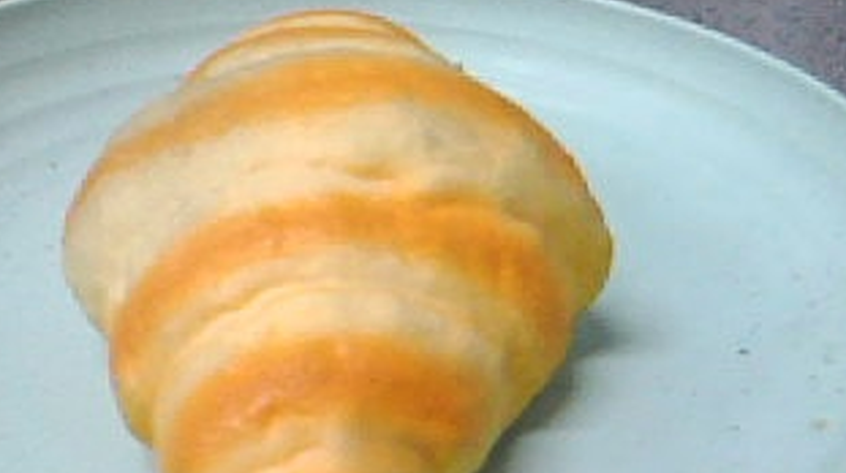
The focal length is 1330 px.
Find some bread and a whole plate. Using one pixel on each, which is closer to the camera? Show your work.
Bread: at (330, 292), depth ≈ 17.6 cm
Whole plate: at (779, 281), depth ≈ 24.3 cm
Comparison: 17.6 < 24.3
Closer: bread
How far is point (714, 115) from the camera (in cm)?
27.1
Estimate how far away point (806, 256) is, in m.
0.245
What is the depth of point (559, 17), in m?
0.291
